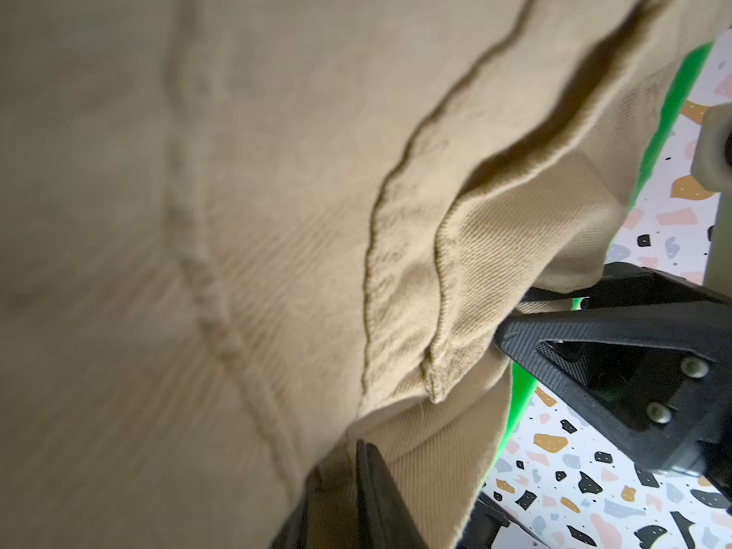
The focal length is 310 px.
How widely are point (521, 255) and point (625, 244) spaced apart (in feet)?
1.87

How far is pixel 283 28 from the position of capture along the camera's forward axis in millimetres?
42

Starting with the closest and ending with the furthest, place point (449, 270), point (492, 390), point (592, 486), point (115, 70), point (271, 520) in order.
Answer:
point (115, 70) < point (271, 520) < point (449, 270) < point (492, 390) < point (592, 486)

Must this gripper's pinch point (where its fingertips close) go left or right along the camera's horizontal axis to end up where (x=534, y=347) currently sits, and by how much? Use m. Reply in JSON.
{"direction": "right", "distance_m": 0.084}

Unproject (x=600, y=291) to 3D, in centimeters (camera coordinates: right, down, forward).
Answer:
(11.9, 0.9, 17.2)

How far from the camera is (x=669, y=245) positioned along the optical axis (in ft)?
1.74

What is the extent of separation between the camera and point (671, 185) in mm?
518

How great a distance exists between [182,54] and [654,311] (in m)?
0.17

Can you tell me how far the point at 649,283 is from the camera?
161 millimetres

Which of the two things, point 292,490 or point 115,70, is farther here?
point 292,490

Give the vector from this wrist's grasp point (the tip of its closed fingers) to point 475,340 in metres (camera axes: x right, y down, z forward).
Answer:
(0.055, -0.026, 0.039)

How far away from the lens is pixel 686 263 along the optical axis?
52.1cm

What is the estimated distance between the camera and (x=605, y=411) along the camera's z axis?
0.449 feet

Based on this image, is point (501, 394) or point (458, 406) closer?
point (458, 406)

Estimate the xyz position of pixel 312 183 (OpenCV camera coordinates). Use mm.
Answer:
(-9, -14, 51)

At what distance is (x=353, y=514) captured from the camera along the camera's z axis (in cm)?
8.6

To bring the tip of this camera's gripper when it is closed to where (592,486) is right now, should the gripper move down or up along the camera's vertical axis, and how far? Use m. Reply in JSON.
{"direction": "down", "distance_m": 0.344}

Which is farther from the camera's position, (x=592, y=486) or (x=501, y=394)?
(x=592, y=486)

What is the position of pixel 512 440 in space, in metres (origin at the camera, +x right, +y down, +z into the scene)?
(0.328, 0.354, 0.732)

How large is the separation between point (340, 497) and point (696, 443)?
0.431ft

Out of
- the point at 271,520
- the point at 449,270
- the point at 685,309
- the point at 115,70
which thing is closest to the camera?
the point at 115,70

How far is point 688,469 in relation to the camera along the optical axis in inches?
4.92

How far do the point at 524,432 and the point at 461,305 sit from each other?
743 millimetres

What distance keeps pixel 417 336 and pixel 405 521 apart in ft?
0.18

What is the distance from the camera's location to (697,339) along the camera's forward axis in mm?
119

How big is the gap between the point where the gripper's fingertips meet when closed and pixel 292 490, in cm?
2.6

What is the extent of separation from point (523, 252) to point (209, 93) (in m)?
0.11
